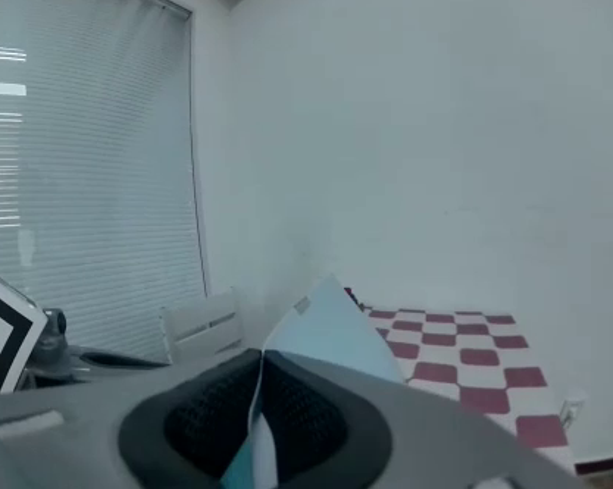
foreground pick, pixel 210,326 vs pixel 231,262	Pixel 210,326.
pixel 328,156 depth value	81.5 cm.
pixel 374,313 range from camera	72.5 cm.
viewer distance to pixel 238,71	97.5 cm.
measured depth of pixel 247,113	97.6 cm.
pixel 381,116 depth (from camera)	70.1 cm.
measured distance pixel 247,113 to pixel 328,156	50.8 cm.
